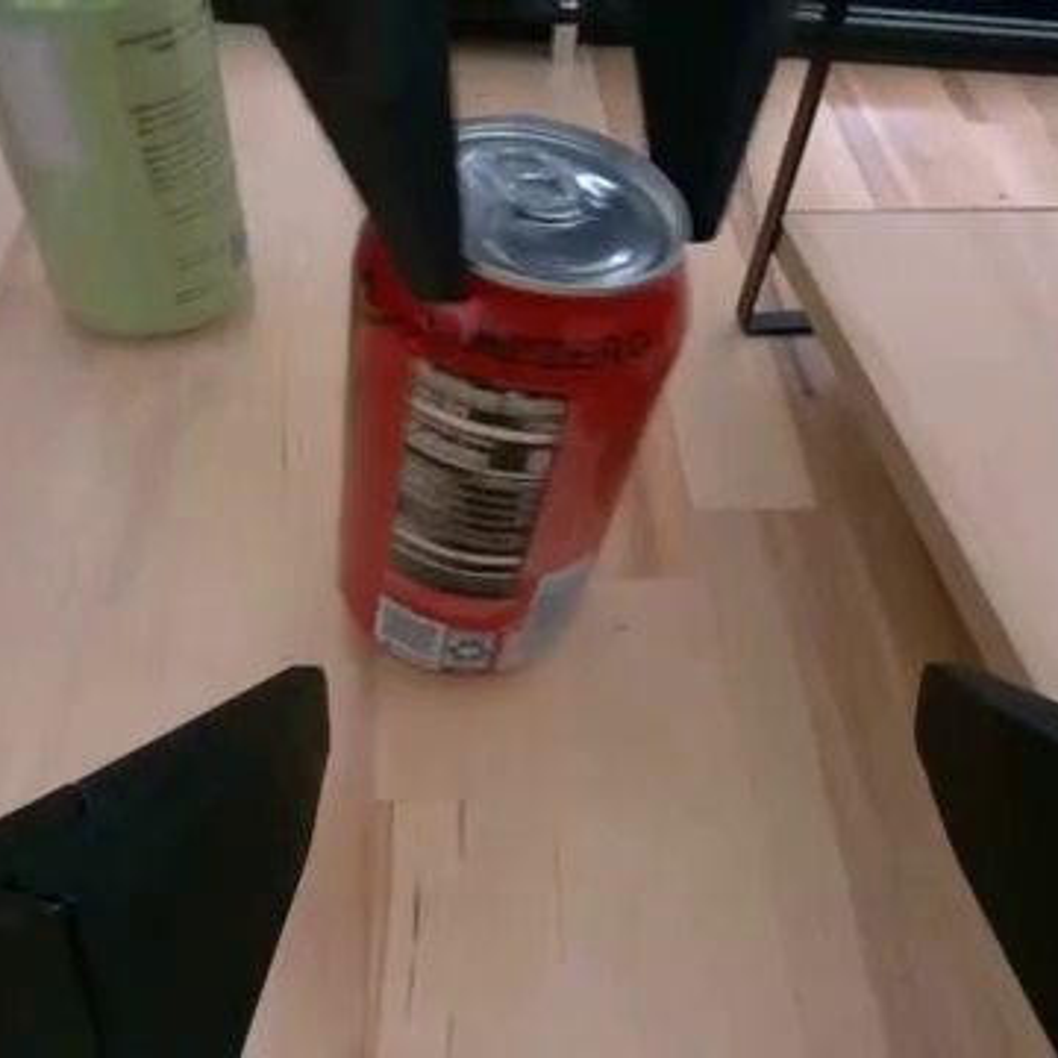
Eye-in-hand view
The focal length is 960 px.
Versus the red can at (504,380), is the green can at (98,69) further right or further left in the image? left
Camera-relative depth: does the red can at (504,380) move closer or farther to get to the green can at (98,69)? farther
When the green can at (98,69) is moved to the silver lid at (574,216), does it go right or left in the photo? right
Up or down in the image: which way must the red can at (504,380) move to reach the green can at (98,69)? up
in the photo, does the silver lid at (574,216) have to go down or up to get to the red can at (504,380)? down
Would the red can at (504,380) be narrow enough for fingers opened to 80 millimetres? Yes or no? yes
